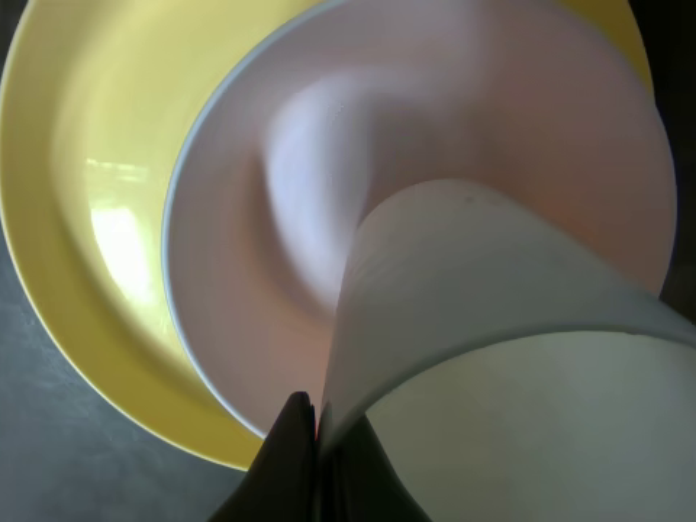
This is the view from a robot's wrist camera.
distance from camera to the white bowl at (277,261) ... 0.146 meters
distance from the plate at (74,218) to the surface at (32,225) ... 0.012 meters
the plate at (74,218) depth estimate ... 0.137 meters
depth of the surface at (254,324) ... 0.142 meters
